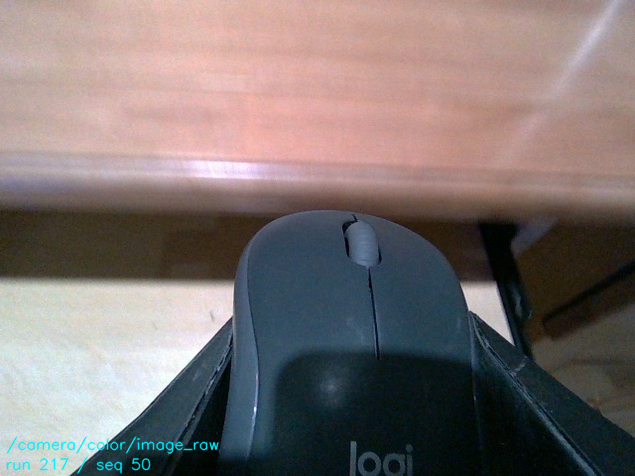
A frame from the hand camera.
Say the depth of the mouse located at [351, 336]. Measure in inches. 3.1
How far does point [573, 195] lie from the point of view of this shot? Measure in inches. 5.6
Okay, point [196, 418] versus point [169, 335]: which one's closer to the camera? point [196, 418]
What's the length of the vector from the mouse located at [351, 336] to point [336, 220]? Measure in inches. 1.4
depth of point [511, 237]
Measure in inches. 8.5
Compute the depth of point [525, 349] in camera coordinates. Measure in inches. 7.2
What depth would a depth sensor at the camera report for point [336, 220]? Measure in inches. 4.1
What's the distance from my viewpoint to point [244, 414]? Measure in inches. 2.8
